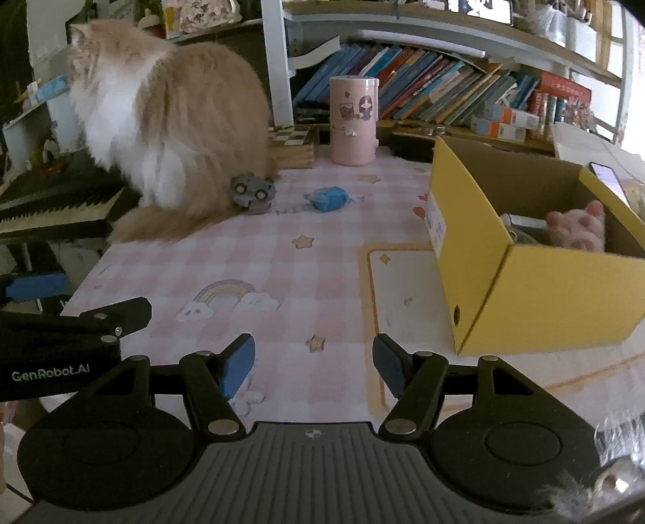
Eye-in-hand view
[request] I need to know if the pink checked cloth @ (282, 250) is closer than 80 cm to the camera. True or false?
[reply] true
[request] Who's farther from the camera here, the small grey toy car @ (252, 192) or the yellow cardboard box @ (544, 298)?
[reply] The more distant is the small grey toy car.
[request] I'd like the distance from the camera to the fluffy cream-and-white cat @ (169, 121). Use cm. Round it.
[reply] Its depth is about 31 cm.
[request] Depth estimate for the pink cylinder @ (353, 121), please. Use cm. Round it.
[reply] The camera is 46 cm from the pink cylinder @ (353, 121).
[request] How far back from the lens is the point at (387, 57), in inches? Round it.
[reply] The depth is 21 in.
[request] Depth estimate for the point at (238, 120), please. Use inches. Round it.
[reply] Estimated at 14 in.
